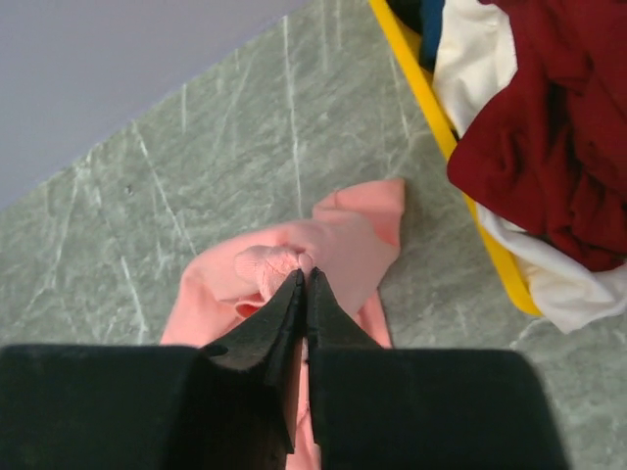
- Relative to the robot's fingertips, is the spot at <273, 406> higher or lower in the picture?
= lower
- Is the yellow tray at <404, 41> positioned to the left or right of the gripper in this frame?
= right
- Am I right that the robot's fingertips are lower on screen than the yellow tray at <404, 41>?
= yes
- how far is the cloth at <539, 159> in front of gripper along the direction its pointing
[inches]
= 4.1
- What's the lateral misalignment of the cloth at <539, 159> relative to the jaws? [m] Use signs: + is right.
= 0.137
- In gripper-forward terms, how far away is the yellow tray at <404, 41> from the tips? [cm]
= 23.2
